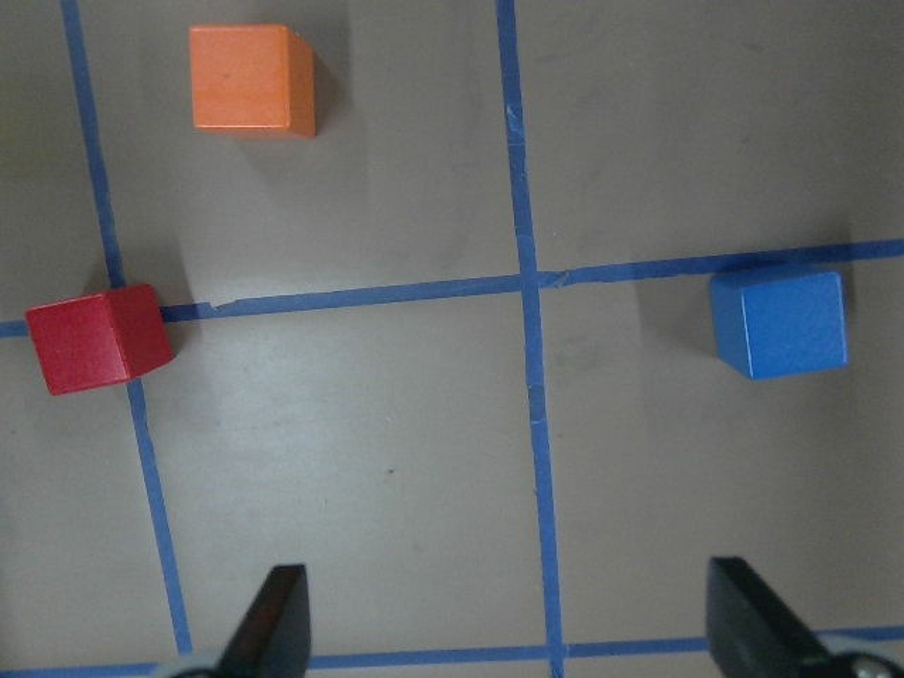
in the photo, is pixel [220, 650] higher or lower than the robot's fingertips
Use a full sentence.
In the photo, pixel [220, 650] appears lower than the robot's fingertips.
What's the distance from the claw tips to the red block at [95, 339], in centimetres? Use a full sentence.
The straight-line distance between the gripper tips and the red block at [95, 339] is 29 cm.
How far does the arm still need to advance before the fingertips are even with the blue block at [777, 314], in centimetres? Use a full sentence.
The blue block at [777, 314] lies ahead of the gripper tips, along the gripper axis, by 17 cm.
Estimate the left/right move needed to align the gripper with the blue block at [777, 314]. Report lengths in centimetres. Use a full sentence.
The side-to-side move that centers the gripper on the blue block at [777, 314] is 15 cm right.
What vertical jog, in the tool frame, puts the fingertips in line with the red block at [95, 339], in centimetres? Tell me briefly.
It's 4 cm up in the gripper's frame.
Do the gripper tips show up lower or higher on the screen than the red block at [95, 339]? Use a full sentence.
In the shot, the gripper tips appear lower than the red block at [95, 339].
